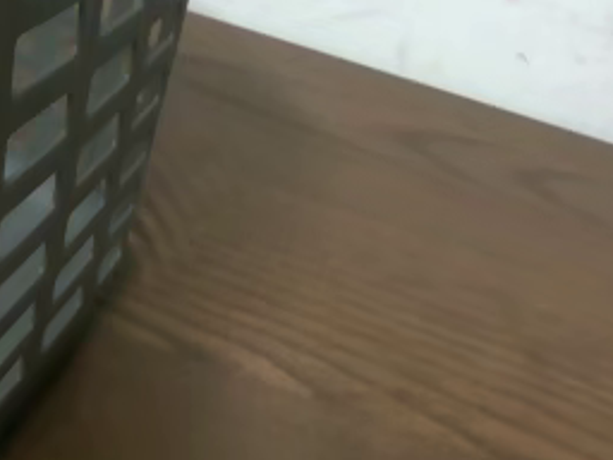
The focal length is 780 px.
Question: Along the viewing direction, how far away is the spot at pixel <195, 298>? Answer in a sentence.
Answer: The spot at pixel <195, 298> sits about 14.2 inches away.

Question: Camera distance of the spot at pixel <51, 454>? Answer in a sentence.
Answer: I'd estimate 11.1 inches.

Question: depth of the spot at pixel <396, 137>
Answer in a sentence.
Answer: Its depth is about 20.7 inches.

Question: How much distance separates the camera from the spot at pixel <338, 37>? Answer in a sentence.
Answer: Its depth is about 24.0 inches.

